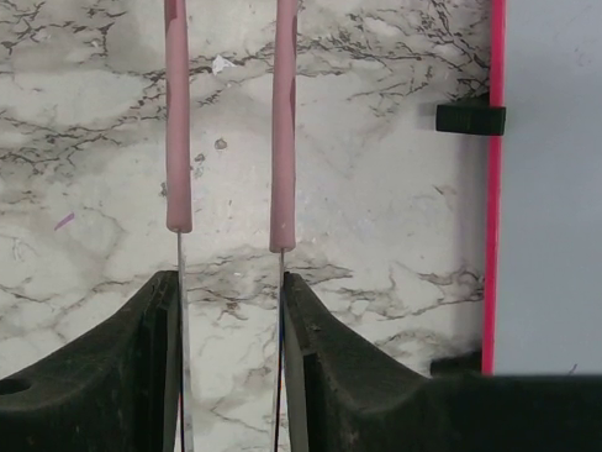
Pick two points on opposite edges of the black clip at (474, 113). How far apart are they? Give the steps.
Physical span: about 3.1 cm
Edge pixels: (435, 111), (504, 116)
Span in pixels = sqrt((504 - 435)^2 + (116 - 111)^2) = 69 px
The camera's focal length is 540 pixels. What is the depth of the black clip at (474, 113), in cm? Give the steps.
Distance = focal length * physical span / span in pixels = 540 * 3.1 / 69 = 24.3 cm
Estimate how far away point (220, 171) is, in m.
0.265
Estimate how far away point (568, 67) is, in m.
0.228
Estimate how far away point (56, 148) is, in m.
0.249
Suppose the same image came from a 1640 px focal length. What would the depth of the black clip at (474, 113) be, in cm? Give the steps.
Distance = focal length * physical span / span in pixels = 1640 * 3.1 / 69 = 73.7 cm
